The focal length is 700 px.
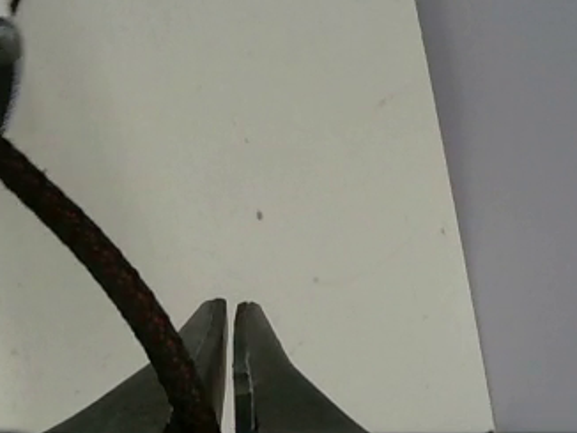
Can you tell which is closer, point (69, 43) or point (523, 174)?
point (69, 43)

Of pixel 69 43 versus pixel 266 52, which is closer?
pixel 69 43

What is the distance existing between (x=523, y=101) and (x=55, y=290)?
39.7 cm

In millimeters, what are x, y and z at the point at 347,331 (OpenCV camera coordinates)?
(48, 94, 563)

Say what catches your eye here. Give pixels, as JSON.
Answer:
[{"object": "thin black cable", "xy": [48, 207]}]

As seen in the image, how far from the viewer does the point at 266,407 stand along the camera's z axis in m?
0.088

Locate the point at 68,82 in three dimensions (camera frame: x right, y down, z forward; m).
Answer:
(-0.137, -0.083, 0.428)

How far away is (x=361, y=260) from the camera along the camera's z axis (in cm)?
57.5

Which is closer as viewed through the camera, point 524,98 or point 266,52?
point 266,52

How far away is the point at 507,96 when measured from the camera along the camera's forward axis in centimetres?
59.0

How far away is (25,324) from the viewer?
40.6cm

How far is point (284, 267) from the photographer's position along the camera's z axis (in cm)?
52.5

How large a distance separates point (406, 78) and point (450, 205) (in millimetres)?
124

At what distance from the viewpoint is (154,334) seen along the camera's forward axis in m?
0.085

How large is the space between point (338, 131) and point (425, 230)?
0.130 metres

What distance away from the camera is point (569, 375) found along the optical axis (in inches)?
24.04

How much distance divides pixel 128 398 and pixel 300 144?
456 mm

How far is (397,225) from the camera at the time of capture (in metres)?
0.601
